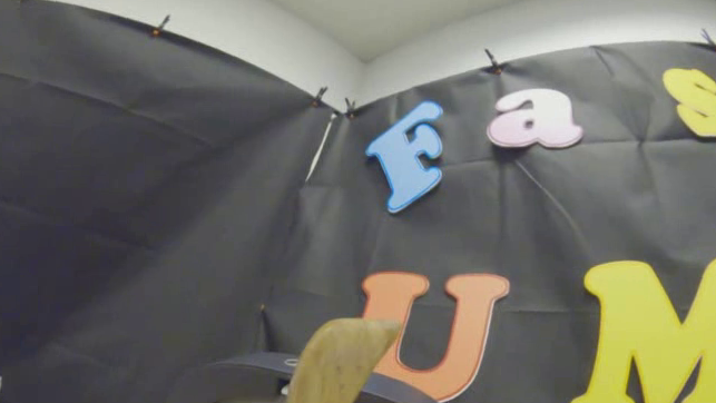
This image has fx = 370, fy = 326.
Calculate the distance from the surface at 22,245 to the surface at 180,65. about 863 mm
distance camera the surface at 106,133 about 963 mm
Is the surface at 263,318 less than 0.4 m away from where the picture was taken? no
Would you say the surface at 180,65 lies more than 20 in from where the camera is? yes
